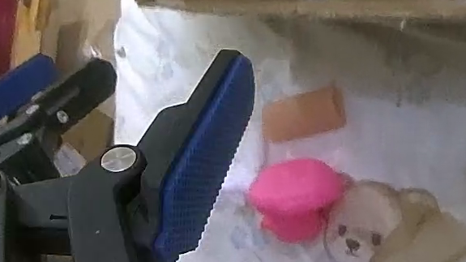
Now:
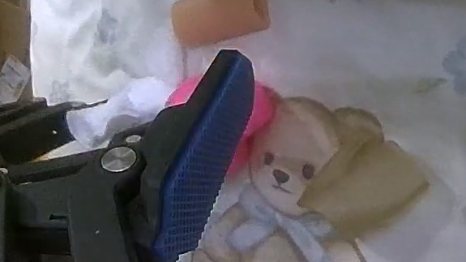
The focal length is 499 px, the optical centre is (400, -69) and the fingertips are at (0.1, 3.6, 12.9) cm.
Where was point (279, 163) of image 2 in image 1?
[351, 233]
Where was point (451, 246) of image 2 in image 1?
out of view
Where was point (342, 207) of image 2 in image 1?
out of view
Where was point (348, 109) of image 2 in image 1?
[410, 189]
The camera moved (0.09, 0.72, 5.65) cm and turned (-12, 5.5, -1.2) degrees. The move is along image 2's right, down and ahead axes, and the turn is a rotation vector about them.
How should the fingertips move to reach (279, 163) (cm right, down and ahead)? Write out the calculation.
Same point in image 1: (351, 233)
Lens distortion: too large to triangulate
Depth ~ 19.6 cm
Right of the camera ~ -5.3 cm
Down from the camera ~ 10.1 cm
From the fingertips = (right, down, depth) - fingertips = (-5.3, 10.1, 19.6) - (0.1, 3.6, 12.9) = (-5.4, 6.5, 6.7) cm
Between the fingers? no
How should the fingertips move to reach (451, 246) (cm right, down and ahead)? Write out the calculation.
Same point in image 1: out of view, so can't triangulate
Depth ~ 16.1 cm
Right of the camera ~ 2.0 cm
Down from the camera ~ 11.9 cm
From the fingertips = (right, down, depth) - fingertips = (2.0, 11.9, 16.1) - (0.1, 3.6, 12.9) = (1.9, 8.3, 3.2) cm
Between the fingers? no
